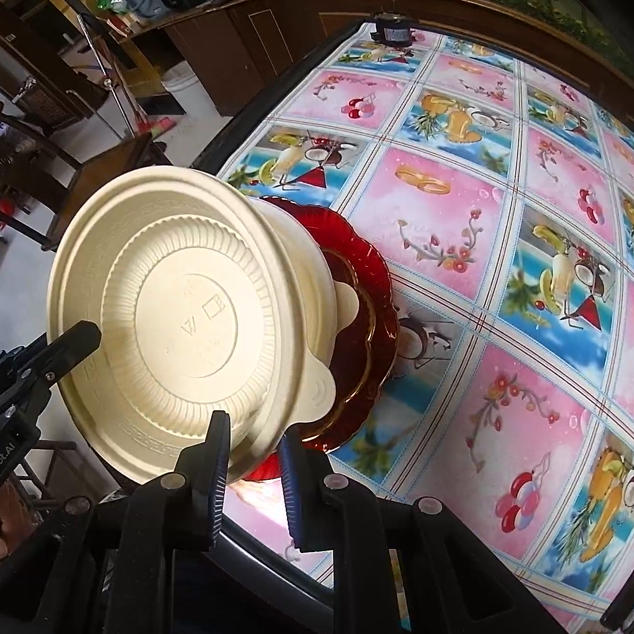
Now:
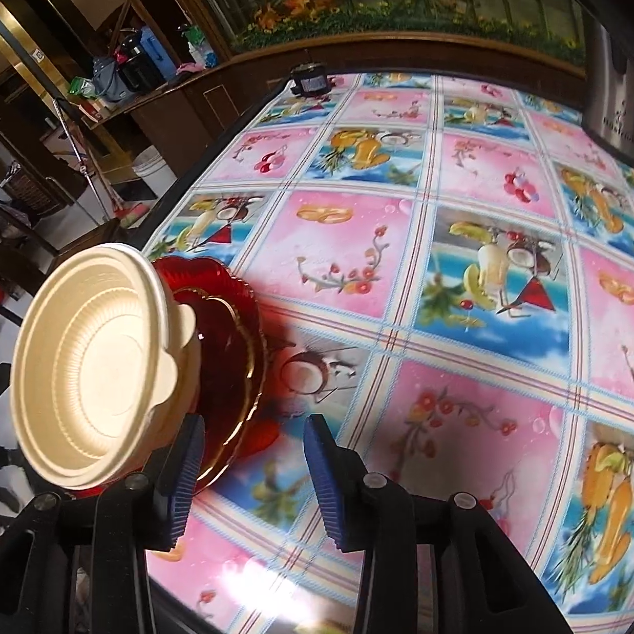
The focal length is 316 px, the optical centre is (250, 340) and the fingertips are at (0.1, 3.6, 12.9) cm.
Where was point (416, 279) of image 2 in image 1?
[503, 270]
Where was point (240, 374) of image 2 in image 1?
[362, 334]
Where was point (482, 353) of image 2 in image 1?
[545, 351]
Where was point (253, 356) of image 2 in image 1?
[374, 320]
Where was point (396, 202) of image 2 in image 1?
[489, 188]
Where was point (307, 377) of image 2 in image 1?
[409, 342]
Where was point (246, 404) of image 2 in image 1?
[367, 365]
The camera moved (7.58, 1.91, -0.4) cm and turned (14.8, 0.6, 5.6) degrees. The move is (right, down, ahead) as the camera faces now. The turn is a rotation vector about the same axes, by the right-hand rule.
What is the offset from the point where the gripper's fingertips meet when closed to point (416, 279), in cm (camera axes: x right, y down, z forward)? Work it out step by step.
In image 1: (503, 270)
Lens distortion: too large to triangulate
Depth by eye ≈ 20.4 cm
Right of the camera ≈ 12.1 cm
Down from the camera ≈ -4.4 cm
Offset = (right, down, depth) - fingertips = (12.1, -4.4, 20.4) - (0.1, 3.6, 12.9) = (12.0, -8.0, 7.5) cm
Between the fingers? no
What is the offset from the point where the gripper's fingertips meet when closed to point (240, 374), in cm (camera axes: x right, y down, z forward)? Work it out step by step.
In image 1: (362, 334)
Lens distortion: small
Corrected for the turn = (362, 334) rotated by (-14.8, -0.6, -5.6) degrees = (364, 406)
Parallax in x = 364 - 240 = 124 px
Pixels from centre = 364 - 250 = 114 px
Depth = (focal length × move right - pixels from centre × move ahead) / parallax = (316 × 7.58 - 114 × (-0.4)) / 124 = (2395.28 - (-45.6)) / 124 = 2440.88 / 124 = 19.7 cm
Right of the camera = (x - centre x) × depth / focal length = (240 - 250) × 19.7 / 316 = -0.6 cm
Down from the camera = (y - centre y) × depth / focal length = (374 - 340) × 19.7 / 316 = 2.1 cm
Offset = (right, down, depth) - fingertips = (-0.6, 2.1, 19.7) - (0.1, 3.6, 12.9) = (-0.7, -1.5, 6.8) cm
Between the fingers? no
